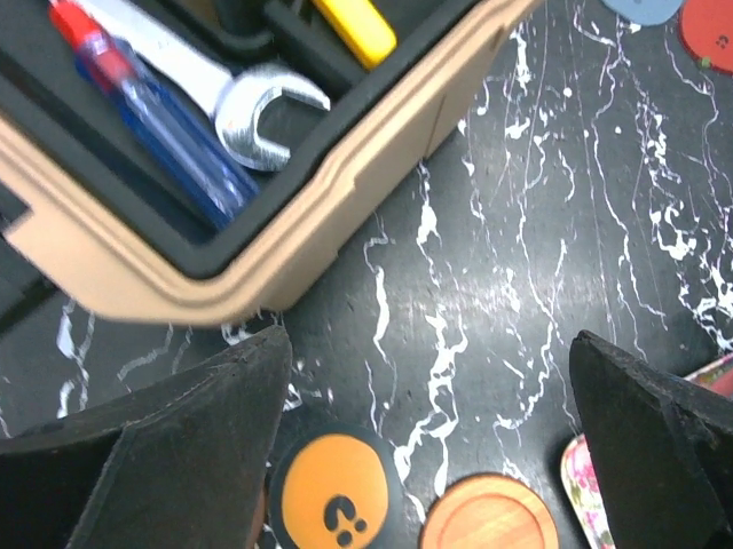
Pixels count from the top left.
Query: Is the yellow-orange coaster @ column 490, row 514 within 10 cm of the gripper's fingertips in a straight line?
Result: No
Query: I need the wooden coaster @ column 726, row 29 at the yellow-orange coaster @ column 490, row 514. Do I move it left or right in the picture?
Result: Left
Query: Which way does the yellow-orange coaster @ column 490, row 514 have to go in the picture to reach the wooden coaster @ column 726, row 29? Up or down?
Result: Up
Query: Would the fingertips undershoot the wooden coaster @ column 726, row 29 if the gripper advanced 20 cm?
Result: Yes
